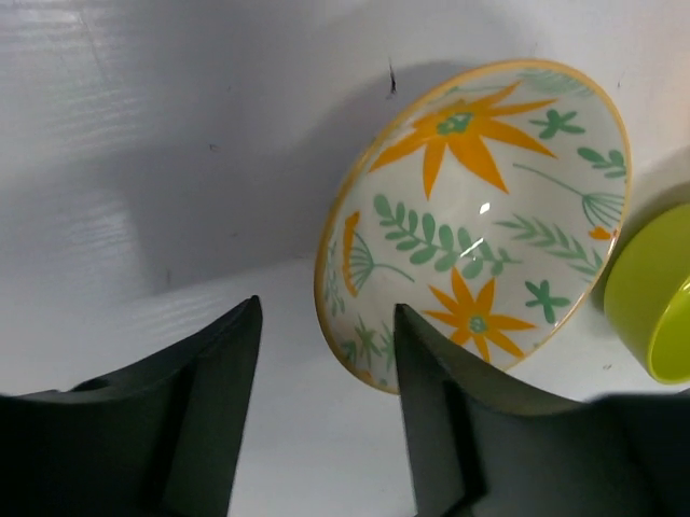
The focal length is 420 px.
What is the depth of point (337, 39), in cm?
14.2
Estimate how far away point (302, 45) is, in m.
0.139
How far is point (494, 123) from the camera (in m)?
0.154
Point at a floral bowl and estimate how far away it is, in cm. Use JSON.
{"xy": [478, 214], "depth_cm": 18.6}
